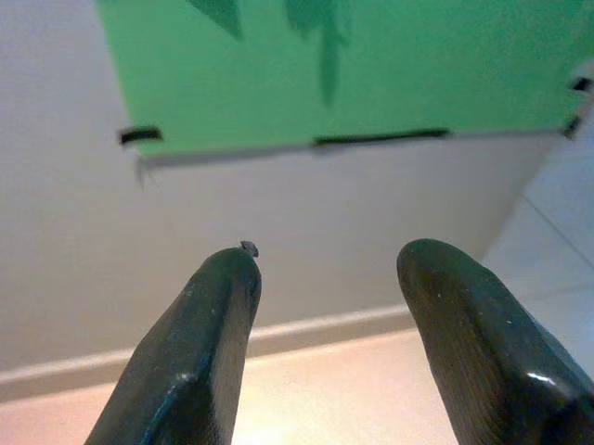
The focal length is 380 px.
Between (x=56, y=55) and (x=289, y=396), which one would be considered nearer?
(x=56, y=55)

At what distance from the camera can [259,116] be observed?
39.9 cm

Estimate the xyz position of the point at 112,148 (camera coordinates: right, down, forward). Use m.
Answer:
(-0.198, -0.077, 0.394)

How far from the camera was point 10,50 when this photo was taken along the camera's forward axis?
0.312 m

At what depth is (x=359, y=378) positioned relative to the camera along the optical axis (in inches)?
31.37

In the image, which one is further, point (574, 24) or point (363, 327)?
point (363, 327)

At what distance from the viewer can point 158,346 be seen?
0.202 feet

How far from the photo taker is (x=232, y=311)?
7.1 centimetres

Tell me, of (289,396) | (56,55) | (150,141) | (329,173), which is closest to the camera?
(56,55)

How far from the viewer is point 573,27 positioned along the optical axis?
1.313 feet

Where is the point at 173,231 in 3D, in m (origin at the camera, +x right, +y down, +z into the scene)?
(-0.171, 0.012, 0.501)

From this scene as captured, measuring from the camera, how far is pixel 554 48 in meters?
0.414

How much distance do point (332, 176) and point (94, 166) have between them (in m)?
0.277

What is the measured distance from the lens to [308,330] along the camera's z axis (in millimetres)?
792

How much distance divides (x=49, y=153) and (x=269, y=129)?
228mm

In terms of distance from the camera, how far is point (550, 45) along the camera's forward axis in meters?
0.411

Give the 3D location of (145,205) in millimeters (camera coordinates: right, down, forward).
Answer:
(-190, -20, 459)

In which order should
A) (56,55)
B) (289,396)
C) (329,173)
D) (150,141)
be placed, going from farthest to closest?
(289,396)
(329,173)
(150,141)
(56,55)

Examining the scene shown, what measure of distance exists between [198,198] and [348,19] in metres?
0.264

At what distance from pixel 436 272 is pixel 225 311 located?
0.045m

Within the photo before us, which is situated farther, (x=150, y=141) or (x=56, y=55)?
(x=150, y=141)

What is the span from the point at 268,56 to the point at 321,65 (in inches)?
2.10
